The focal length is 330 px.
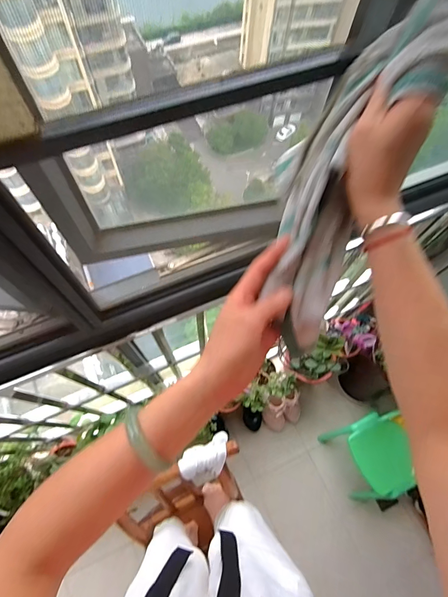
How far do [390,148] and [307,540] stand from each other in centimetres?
169.4

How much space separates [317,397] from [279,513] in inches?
22.87

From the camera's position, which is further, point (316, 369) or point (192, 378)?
point (316, 369)

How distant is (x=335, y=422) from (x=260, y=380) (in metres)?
0.500

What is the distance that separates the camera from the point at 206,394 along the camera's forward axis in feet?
0.949

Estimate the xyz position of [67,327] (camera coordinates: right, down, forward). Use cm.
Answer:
(-26.5, 4.9, 54.7)

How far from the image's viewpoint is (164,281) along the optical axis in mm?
613

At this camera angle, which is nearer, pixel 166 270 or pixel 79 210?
pixel 79 210

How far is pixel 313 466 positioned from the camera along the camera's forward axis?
1.559m

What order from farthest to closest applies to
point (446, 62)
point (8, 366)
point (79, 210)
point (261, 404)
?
point (261, 404) → point (8, 366) → point (79, 210) → point (446, 62)

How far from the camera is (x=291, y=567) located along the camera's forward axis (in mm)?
557

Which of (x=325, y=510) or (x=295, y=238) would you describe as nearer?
(x=295, y=238)

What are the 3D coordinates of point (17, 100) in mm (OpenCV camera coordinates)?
(-149, -143, 238)

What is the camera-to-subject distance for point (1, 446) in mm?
1076

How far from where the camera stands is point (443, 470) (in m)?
0.261

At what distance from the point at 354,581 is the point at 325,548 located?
0.490ft

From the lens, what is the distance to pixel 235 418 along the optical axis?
1626 mm

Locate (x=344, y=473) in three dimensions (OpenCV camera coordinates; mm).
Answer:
(546, 794, 1457)

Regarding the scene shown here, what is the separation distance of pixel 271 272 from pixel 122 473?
9.08 inches

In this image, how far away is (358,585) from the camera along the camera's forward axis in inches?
49.47

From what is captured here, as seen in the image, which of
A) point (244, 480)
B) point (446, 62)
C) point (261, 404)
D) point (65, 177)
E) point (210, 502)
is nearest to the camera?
point (446, 62)

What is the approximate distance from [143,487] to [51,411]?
0.730 meters

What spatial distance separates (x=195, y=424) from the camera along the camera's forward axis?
297 millimetres
